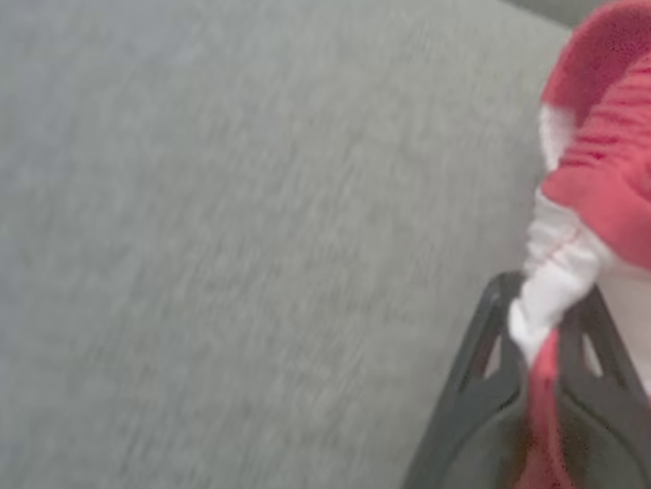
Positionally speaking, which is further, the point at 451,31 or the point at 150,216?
the point at 451,31

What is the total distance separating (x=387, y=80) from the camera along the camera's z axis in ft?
0.568

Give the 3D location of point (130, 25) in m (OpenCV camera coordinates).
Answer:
(-0.042, -0.050, 0.168)

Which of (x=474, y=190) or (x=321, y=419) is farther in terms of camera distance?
(x=474, y=190)

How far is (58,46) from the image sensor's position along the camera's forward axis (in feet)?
0.524

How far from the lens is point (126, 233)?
0.135m

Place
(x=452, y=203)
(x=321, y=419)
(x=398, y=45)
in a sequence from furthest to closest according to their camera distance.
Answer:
(x=398, y=45) → (x=452, y=203) → (x=321, y=419)

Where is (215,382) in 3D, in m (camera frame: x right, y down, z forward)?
(-0.017, 0.023, 0.121)

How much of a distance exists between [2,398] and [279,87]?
8.4 cm

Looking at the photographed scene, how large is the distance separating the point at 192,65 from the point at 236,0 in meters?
0.028

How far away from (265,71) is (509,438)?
0.118 m

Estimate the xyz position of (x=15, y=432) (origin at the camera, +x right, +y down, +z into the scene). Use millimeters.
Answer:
(-44, 28, 114)

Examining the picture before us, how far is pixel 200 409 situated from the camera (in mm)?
119

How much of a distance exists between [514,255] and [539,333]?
6.6 centimetres

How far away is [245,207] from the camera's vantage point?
0.467ft

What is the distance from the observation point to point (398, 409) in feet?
0.399

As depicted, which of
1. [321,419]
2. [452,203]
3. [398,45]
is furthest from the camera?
[398,45]

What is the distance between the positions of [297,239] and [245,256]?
1.0 centimetres

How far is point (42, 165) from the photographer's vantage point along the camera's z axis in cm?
14.2

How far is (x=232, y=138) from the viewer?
0.499 feet

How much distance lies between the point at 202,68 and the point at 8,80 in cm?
3.6

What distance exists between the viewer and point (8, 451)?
113mm

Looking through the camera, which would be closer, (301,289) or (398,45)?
(301,289)
